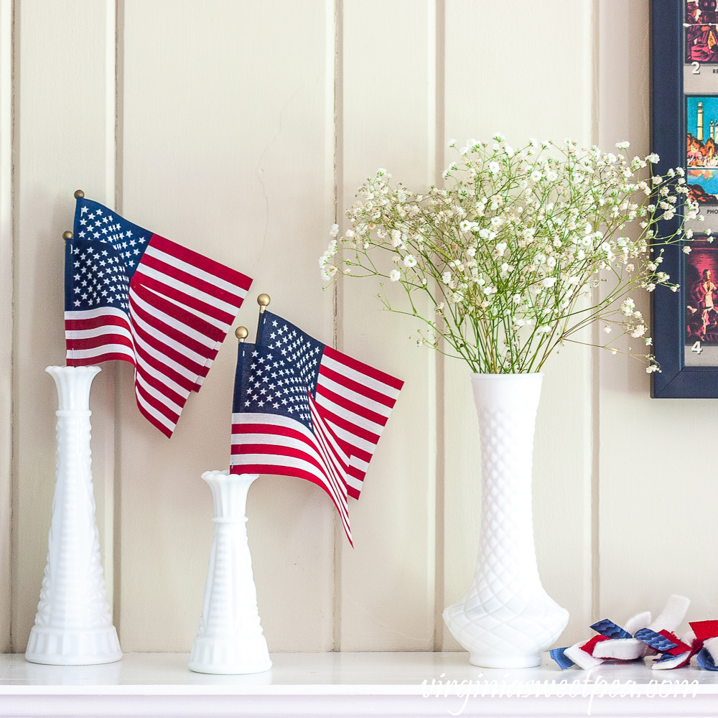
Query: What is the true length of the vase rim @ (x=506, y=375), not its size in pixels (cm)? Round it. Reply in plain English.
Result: I'd say 5 cm.
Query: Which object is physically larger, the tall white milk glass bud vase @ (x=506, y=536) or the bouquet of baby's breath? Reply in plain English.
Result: The bouquet of baby's breath is larger.
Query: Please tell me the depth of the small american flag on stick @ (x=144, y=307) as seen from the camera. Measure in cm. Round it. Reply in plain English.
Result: 93 cm or so.
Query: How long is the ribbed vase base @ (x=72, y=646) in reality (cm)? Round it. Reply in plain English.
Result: I'd put the ribbed vase base @ (x=72, y=646) at 7 cm.
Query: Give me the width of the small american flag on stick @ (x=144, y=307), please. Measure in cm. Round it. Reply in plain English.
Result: The small american flag on stick @ (x=144, y=307): about 14 cm.
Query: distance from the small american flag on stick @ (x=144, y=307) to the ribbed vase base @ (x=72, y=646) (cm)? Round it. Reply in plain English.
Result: I'd say 27 cm.
